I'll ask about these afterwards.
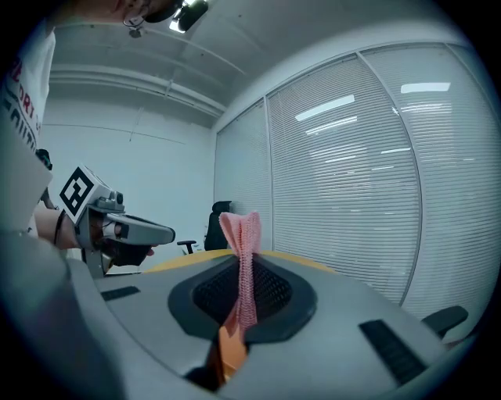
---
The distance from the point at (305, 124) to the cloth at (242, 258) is 1.14 m.
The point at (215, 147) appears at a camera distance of 1.96 m.
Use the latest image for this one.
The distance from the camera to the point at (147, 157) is 1.41 m.
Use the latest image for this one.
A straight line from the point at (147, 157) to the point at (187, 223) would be 1.24 m long.
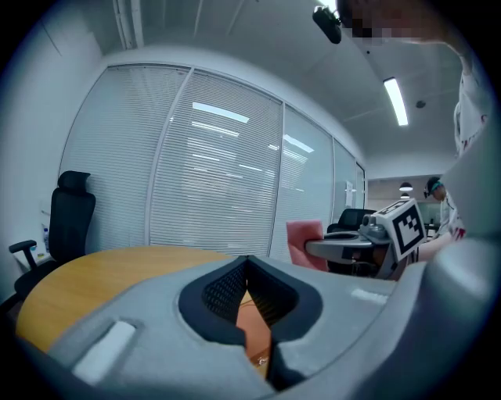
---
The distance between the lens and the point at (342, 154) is 1.84 m.
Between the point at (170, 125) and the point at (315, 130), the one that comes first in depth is the point at (170, 125).
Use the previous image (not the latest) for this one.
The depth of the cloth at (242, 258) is 0.09 m.
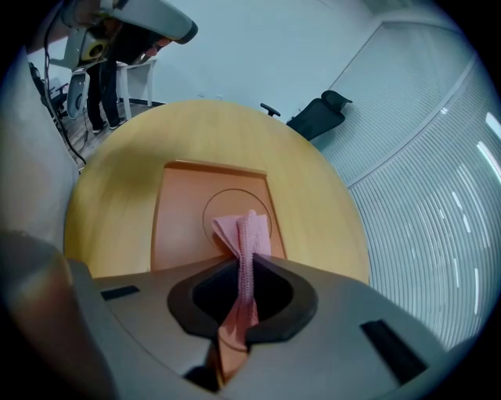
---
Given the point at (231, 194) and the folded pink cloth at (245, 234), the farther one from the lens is the point at (231, 194).
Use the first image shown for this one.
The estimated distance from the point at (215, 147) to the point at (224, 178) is 0.69 m.
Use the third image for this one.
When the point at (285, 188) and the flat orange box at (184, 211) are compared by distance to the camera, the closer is the flat orange box at (184, 211).
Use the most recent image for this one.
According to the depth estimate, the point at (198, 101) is 0.37 m from the camera.
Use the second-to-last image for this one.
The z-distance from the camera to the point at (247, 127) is 1.05 m.
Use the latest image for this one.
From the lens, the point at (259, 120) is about 0.49 m away.
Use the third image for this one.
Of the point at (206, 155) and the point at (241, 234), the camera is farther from the point at (206, 155).
